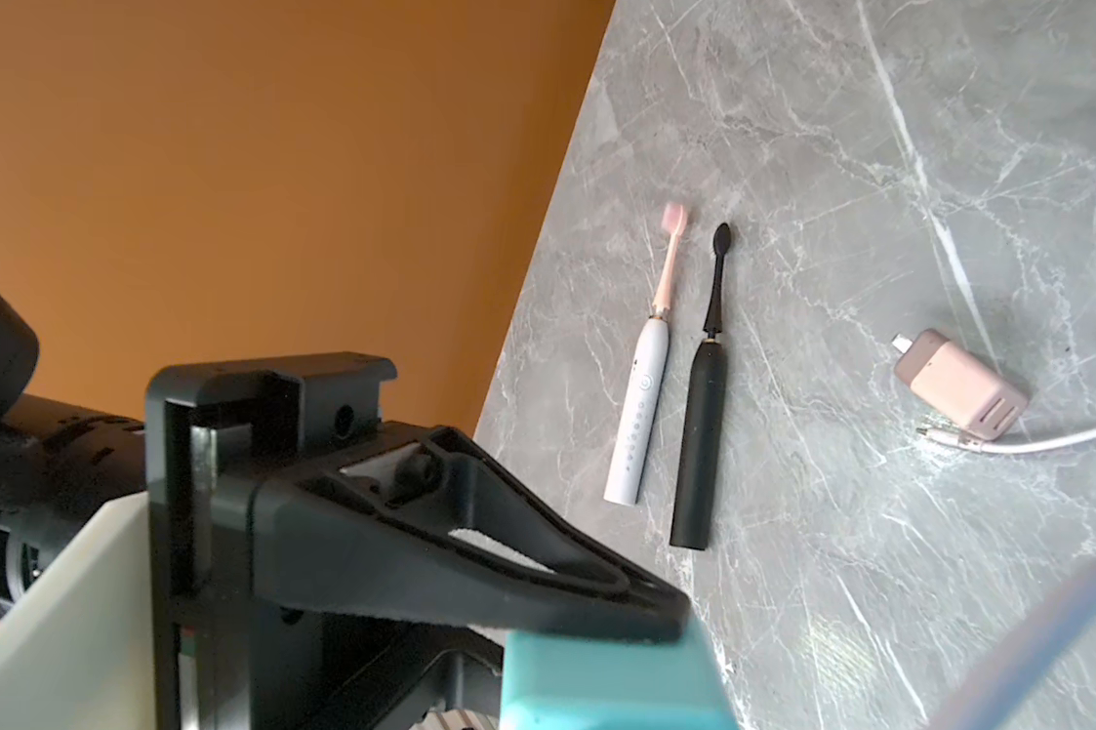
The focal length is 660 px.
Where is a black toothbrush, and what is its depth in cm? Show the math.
Position in the image: (712, 361)
Edges: (688, 547), (726, 223)
Span in the image = sqrt((726 - 688)^2 + (547 - 223)^2) = 326 px
Real span ≈ 21.6 cm
Distance from the camera = focal length * real span / span in the image = 660 * 21.6 / 326 = 43.7 cm
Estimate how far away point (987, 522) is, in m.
0.320
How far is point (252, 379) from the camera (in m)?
0.129
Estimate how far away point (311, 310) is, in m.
0.637
